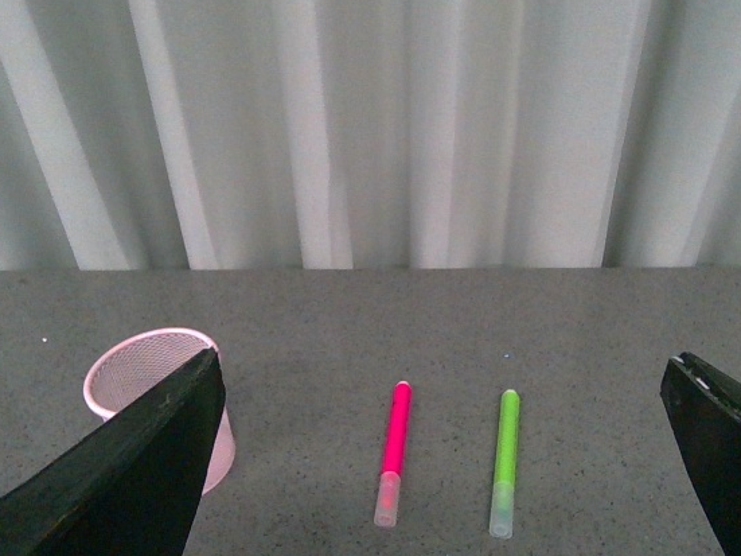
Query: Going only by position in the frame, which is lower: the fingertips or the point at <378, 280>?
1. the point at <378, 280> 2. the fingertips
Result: 2. the fingertips
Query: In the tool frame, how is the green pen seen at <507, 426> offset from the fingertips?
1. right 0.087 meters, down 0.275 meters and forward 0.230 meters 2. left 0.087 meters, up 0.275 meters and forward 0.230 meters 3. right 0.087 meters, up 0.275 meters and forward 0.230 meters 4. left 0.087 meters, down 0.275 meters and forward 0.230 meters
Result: 1. right 0.087 meters, down 0.275 meters and forward 0.230 meters
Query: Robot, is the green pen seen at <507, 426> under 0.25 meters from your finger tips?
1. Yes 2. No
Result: 2. No
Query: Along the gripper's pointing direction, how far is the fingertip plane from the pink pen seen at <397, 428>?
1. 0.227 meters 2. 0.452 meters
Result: 1. 0.227 meters
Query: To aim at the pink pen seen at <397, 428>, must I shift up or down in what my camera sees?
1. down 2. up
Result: 1. down
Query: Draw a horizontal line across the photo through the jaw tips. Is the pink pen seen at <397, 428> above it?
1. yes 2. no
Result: 2. no
